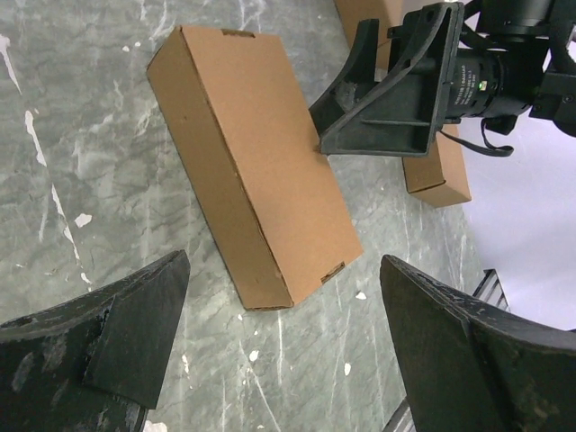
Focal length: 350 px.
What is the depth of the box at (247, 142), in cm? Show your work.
Physical size ≈ 17.9 cm
Opposite edges: (201, 28), (310, 294)
Size in pixels = sqrt((310 - 201)^2 + (294 - 28)^2) = 287 px
Depth = focal length * physical size / size in pixels = 350 * 17.9 / 287 = 21.8 cm
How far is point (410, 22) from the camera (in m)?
0.248
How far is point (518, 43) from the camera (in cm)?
28.4
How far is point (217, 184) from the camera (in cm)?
22.4
